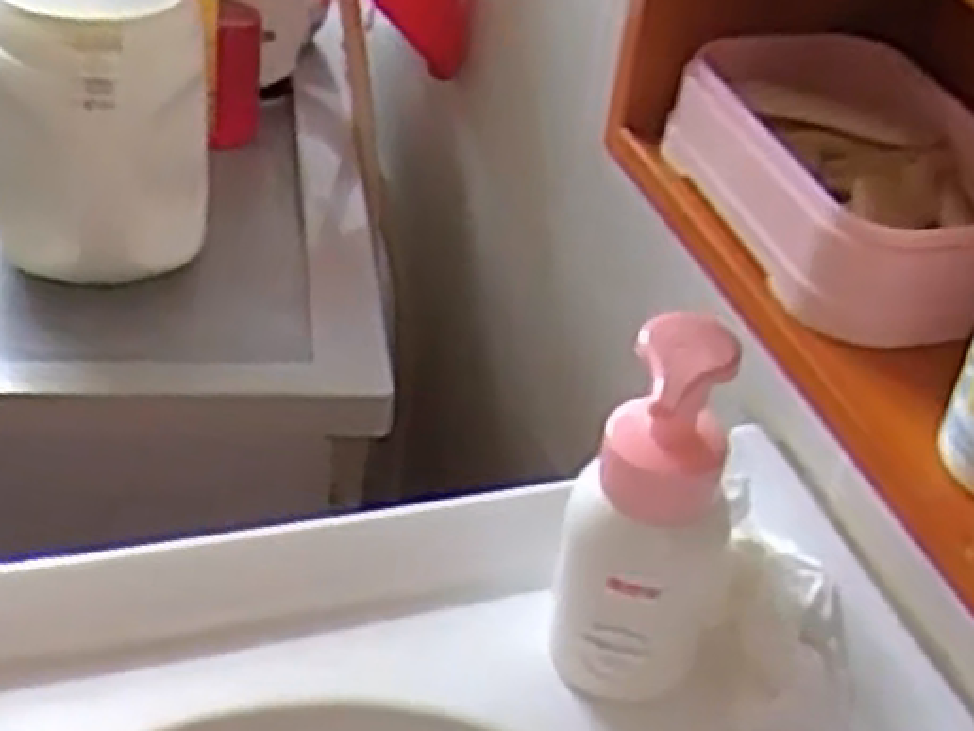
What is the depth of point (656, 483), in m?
0.511
